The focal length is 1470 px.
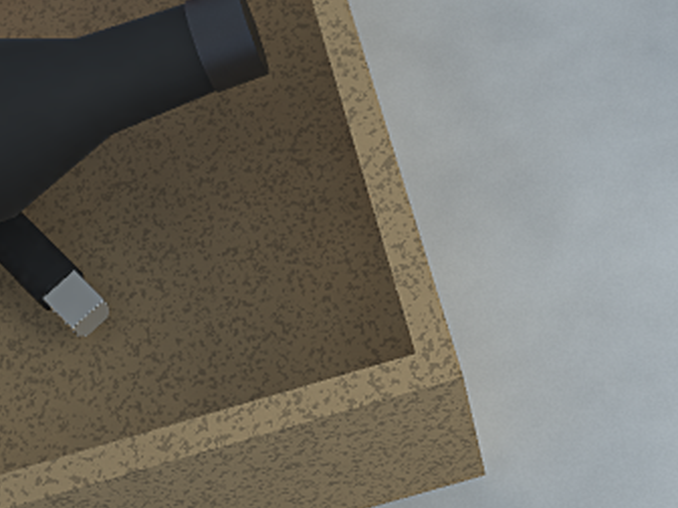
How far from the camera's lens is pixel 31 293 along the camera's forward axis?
47.8 cm

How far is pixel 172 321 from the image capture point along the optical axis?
1.559 feet

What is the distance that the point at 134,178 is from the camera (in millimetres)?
504

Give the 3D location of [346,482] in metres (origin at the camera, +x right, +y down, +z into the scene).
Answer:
(0.002, 0.065, 0.415)

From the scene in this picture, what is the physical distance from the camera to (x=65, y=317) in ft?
1.539

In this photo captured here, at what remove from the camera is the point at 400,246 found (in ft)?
1.285

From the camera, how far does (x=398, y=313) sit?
0.463 m

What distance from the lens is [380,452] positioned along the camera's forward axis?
15.81 inches

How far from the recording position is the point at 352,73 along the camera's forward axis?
42.0 centimetres

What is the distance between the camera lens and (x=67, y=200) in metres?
0.504
